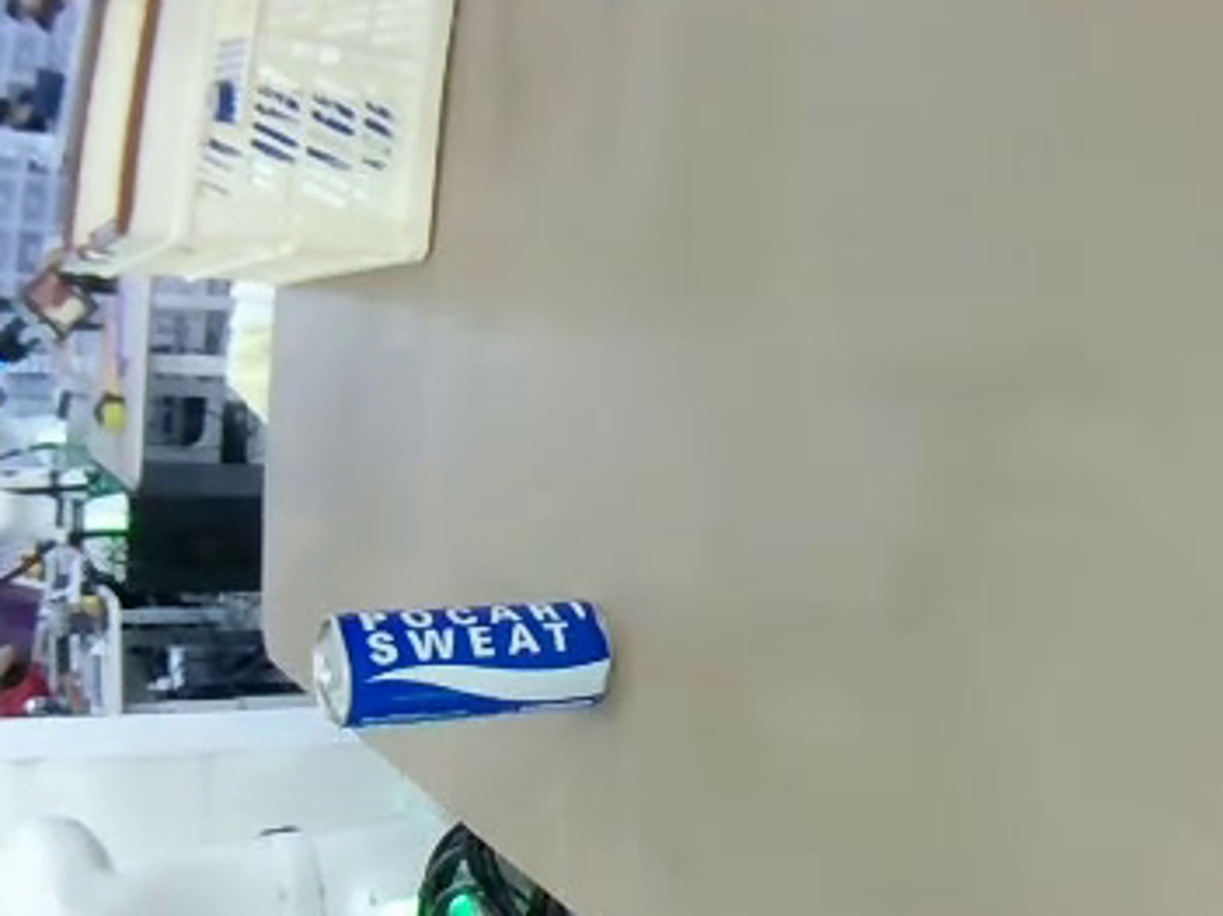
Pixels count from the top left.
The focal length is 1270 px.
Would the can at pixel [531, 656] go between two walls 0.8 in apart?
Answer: No.
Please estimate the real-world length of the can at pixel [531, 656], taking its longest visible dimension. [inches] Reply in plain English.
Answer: The overall length of the can at pixel [531, 656] works out to 4.9 in.
